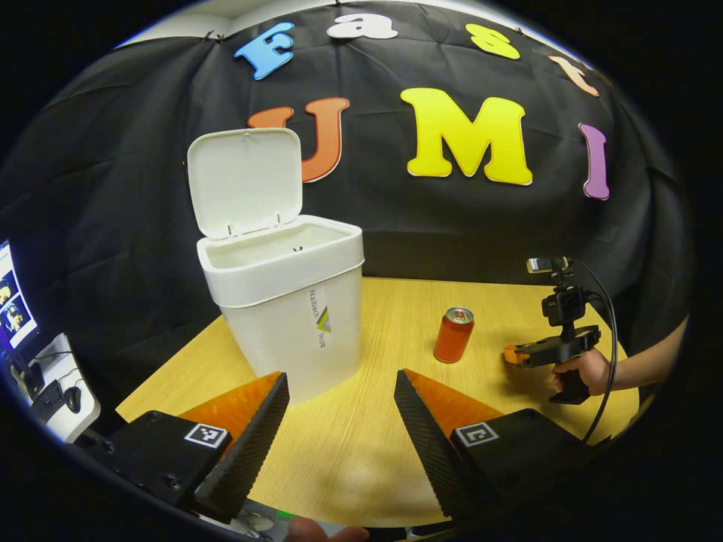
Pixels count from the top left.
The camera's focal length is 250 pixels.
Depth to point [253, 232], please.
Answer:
36.1 cm
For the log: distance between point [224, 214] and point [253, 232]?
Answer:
6.2 cm
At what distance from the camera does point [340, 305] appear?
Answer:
29.2 cm
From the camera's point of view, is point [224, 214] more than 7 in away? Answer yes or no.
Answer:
yes
